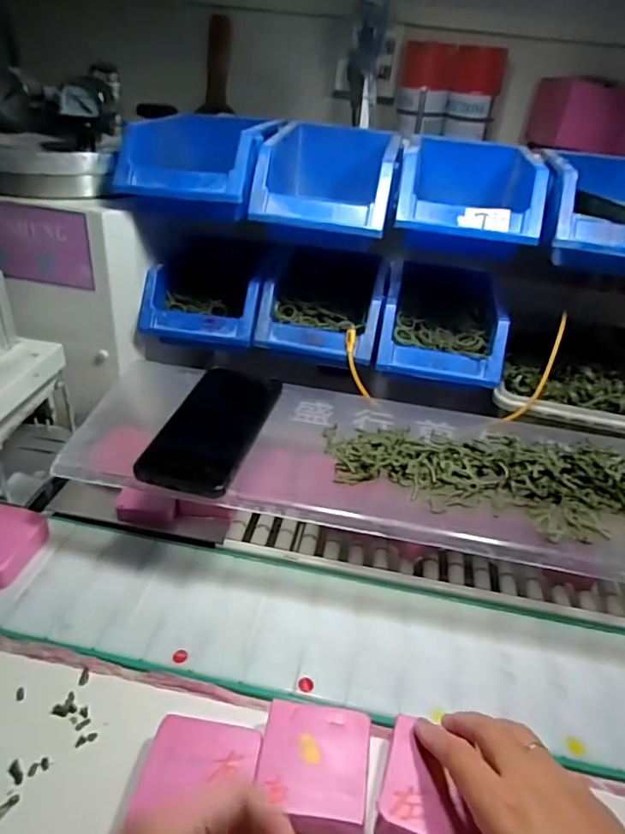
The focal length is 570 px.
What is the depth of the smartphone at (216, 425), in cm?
50.2
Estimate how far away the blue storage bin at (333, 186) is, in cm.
57.0
